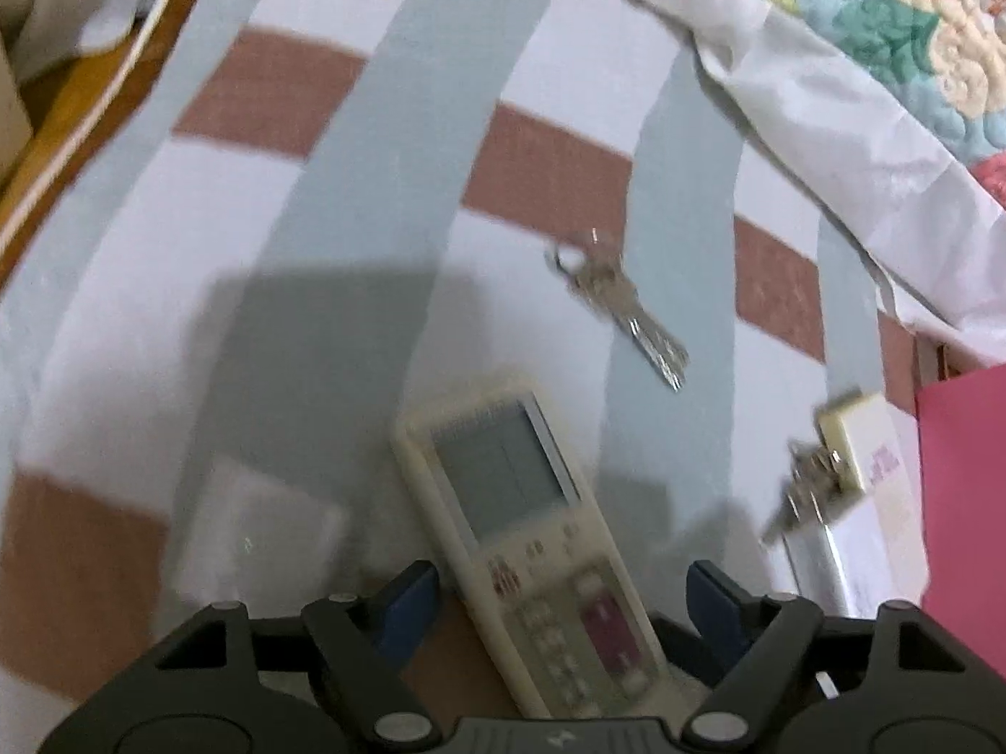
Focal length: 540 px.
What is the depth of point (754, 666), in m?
0.075
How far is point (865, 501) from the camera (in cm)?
22.1
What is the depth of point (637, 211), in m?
0.230
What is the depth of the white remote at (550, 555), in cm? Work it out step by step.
Physical size ~ 4.8 cm
Endpoints: (464, 596), (607, 528)
Size in the image = sqrt((607 - 464)**2 + (596 - 528)**2) = 158 px
Distance = focal length * physical size / size in the image = 540 * 4.8 / 158 = 16.4 cm
